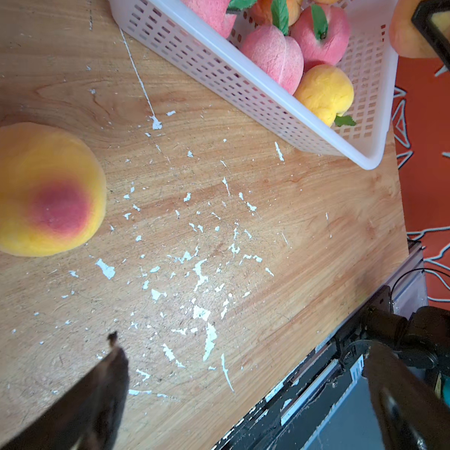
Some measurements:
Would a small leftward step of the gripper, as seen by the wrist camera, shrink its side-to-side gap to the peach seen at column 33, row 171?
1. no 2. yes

2.

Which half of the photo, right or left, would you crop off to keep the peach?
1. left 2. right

2.

